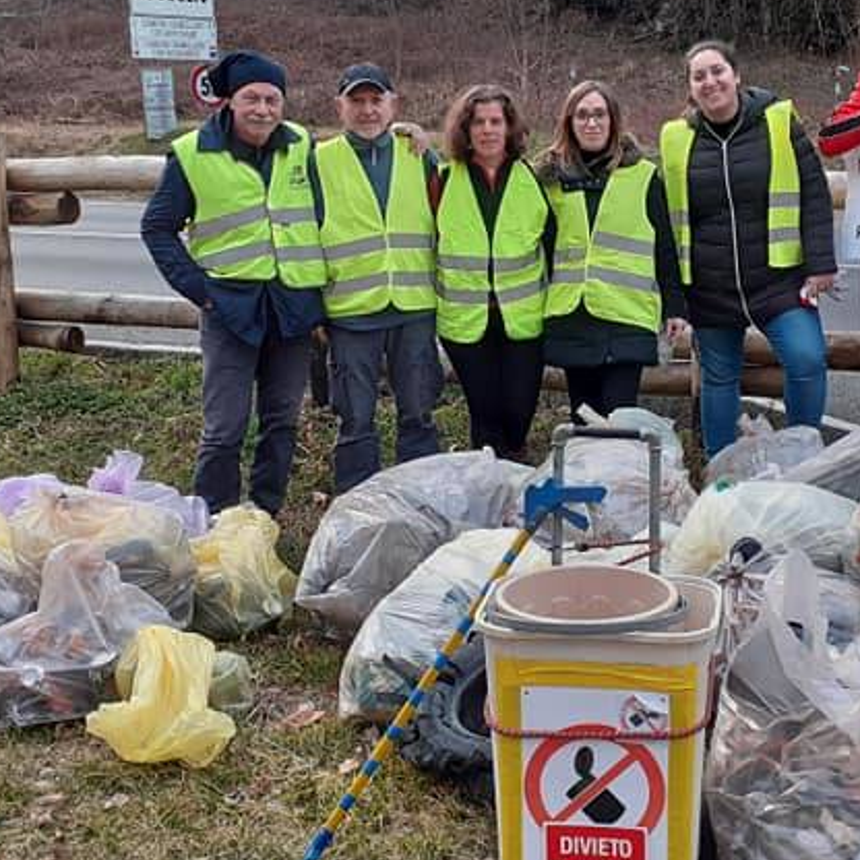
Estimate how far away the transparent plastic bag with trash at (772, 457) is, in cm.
534.8
